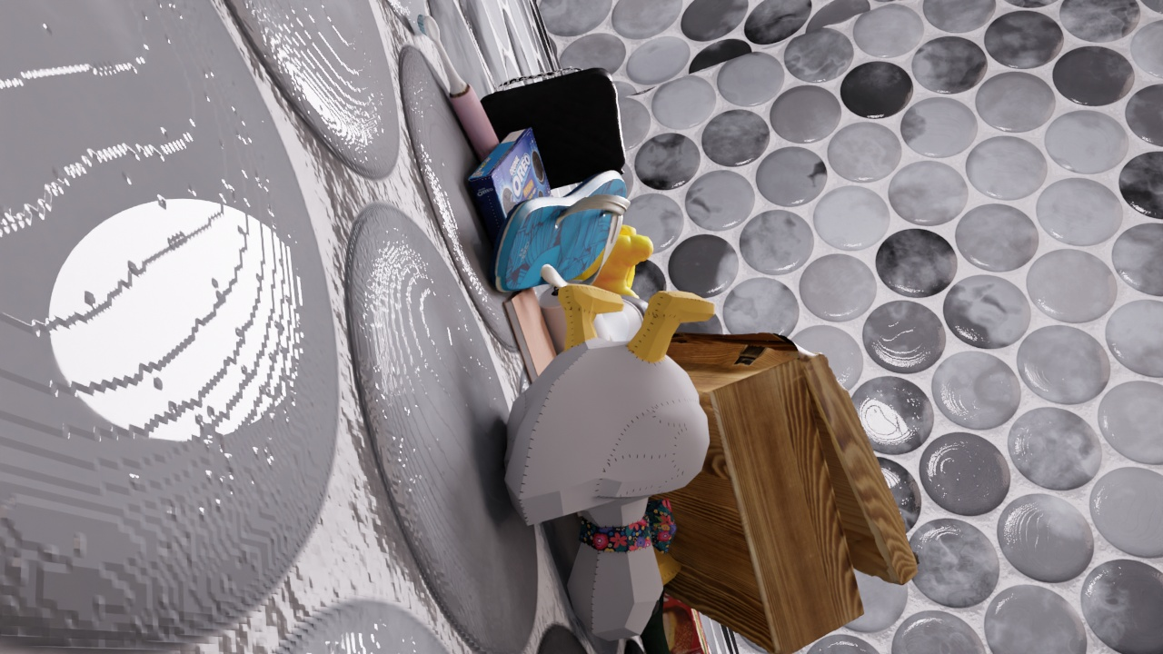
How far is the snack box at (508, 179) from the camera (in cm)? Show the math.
Edges: (529, 128), (492, 243)
True size across the view ≈ 11.8 cm
Size in pixels = √((529 - 492)² + (243 - 128)²) = 121 px
Focal length ≈ 830 px
Distance from the camera = focal length · true size / size in pixels = 830 · 11.8 / 121 = 80.9 cm
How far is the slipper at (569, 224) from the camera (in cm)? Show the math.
Edges: (495, 254), (629, 205)
True size across the view ≈ 13.9 cm
Size in pixels = √((629 - 495)² + (254 - 205)²) = 143 px
Distance from the camera = focal length · true size / size in pixels = 830 · 13.9 / 143 = 80.7 cm
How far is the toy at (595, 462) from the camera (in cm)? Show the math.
Edges: (694, 294), (586, 628)
True size across the view ≈ 25.6 cm
Size in pixels = √((694 - 586)² + (628 - 294)²) = 351 px
Distance from the camera = focal length · true size / size in pixels = 830 · 25.6 / 351 = 60.5 cm
